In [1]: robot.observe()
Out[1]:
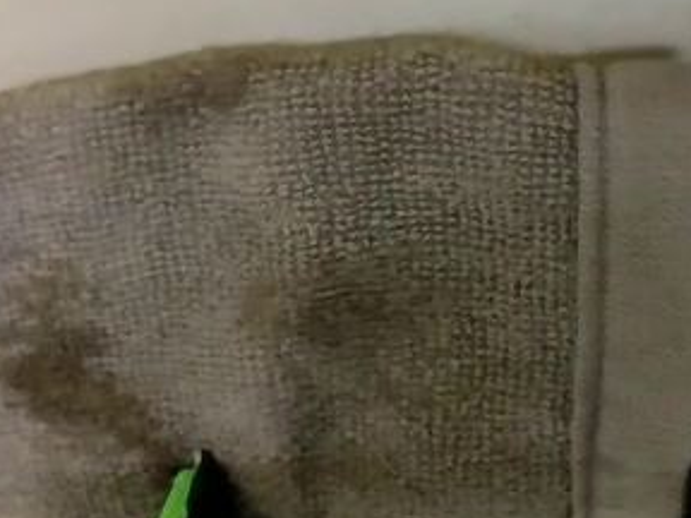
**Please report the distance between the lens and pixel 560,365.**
approx. 12.4 centimetres

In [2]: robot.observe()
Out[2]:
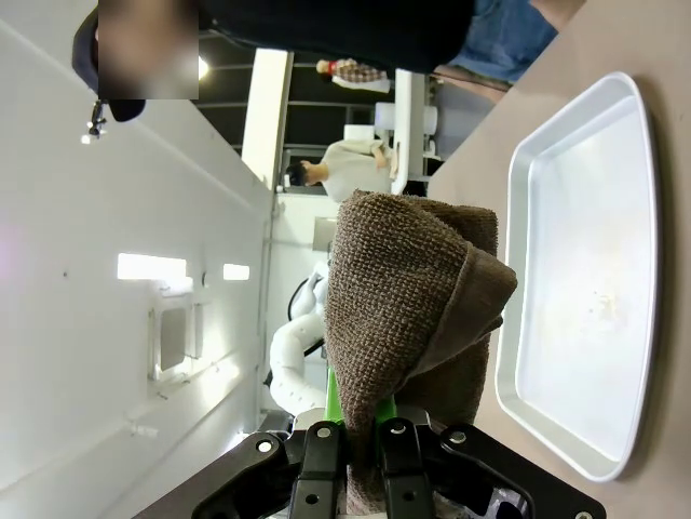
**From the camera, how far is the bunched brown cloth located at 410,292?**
approx. 10.8 centimetres

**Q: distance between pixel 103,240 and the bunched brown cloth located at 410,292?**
approx. 258.4 centimetres

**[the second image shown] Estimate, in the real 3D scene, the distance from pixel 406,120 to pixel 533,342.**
approx. 176.9 centimetres

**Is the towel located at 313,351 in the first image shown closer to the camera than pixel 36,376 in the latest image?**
yes

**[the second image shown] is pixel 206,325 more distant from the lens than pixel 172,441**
yes

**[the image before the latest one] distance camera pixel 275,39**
approx. 12.9 centimetres

